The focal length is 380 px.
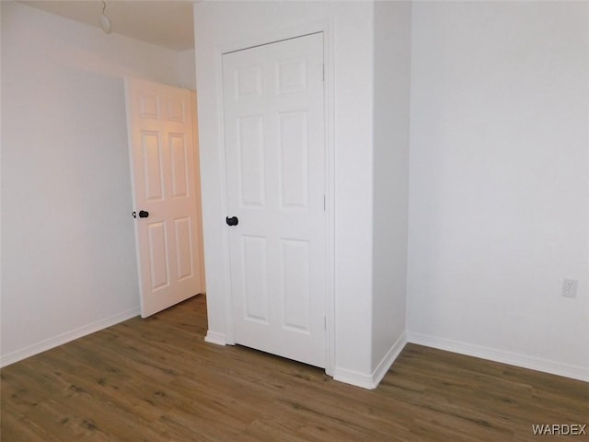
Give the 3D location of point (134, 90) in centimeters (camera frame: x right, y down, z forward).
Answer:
(-127, -104, 300)

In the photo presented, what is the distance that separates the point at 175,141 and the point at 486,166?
2533mm

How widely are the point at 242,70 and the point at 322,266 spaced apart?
135 cm

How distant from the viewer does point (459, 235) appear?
252 centimetres

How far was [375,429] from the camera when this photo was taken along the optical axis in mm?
1850

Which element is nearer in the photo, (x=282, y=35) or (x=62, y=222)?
(x=282, y=35)

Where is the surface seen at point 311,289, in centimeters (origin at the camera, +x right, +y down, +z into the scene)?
(11, 43, 236)

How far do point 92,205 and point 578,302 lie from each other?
11.3 feet

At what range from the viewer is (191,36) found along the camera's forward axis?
324cm

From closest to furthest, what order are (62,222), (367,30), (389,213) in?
(367,30) < (389,213) < (62,222)

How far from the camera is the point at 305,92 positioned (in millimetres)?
2213

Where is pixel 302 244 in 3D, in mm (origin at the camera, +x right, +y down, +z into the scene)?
(49, 147, 2363)

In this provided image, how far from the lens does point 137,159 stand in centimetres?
305

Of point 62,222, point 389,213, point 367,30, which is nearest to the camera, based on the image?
point 367,30

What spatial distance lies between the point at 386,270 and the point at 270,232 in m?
0.78

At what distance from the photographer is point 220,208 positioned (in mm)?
2650

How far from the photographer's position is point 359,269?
85.0 inches

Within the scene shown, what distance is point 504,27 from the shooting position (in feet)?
7.39

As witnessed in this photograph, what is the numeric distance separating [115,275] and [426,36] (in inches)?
120

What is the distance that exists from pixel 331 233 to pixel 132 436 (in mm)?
1455

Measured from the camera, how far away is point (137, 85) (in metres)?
3.03

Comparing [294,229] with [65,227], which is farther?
[65,227]

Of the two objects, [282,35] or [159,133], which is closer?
[282,35]
